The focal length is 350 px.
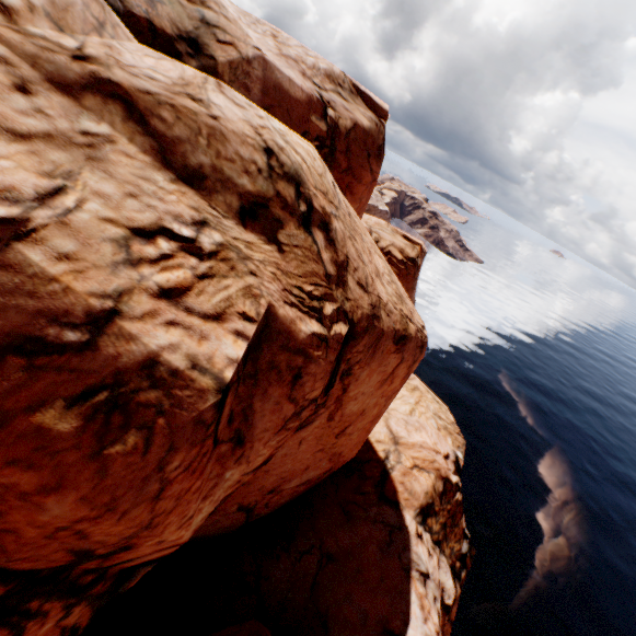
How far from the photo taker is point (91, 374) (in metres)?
3.91

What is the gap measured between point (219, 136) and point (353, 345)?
18.6 feet

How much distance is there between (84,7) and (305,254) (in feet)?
18.2

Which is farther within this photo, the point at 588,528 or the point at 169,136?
the point at 588,528

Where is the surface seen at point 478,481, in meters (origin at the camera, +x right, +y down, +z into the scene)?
(18.85, 18.98, 40.75)

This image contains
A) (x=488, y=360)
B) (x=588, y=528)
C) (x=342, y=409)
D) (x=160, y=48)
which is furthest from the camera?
(x=488, y=360)

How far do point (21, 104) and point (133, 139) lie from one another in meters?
1.35

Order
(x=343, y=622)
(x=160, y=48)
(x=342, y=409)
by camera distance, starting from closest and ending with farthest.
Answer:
(x=160, y=48)
(x=342, y=409)
(x=343, y=622)

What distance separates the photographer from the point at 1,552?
403 cm

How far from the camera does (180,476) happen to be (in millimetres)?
4773

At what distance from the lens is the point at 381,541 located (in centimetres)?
1460

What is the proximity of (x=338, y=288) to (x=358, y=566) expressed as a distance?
1181cm

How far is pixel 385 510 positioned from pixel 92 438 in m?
14.8

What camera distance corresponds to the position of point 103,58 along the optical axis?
563 cm

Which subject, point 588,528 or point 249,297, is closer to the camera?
point 249,297

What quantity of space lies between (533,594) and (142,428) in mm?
42991

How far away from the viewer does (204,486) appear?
5.55 meters

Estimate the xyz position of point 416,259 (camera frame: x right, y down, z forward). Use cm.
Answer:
(975, -579, 3413)

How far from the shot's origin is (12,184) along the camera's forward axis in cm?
390

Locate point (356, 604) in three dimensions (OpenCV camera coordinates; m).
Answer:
(1.43, 10.53, 13.10)

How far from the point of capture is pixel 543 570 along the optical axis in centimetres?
3464

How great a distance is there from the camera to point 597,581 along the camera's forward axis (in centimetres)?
3631

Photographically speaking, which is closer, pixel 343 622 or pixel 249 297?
pixel 249 297
